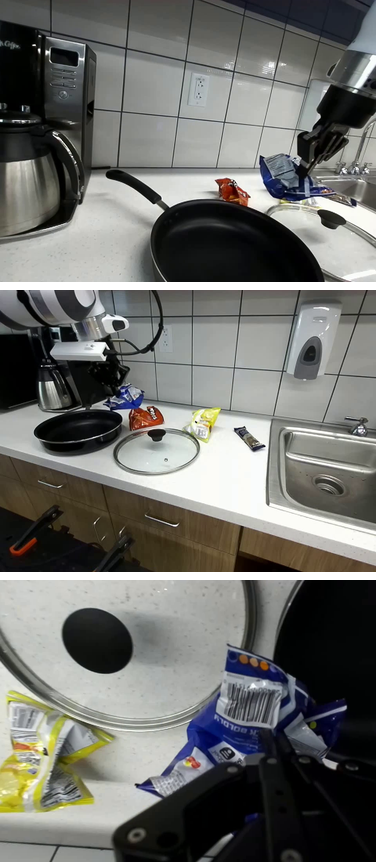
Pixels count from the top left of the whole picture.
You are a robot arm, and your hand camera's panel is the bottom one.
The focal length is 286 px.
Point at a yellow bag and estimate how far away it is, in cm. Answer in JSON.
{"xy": [32, 764], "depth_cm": 34.0}
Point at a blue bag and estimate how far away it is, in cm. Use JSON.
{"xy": [239, 721], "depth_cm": 16.8}
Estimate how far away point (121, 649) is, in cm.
24.5
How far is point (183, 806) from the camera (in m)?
0.097
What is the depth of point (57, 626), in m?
0.300
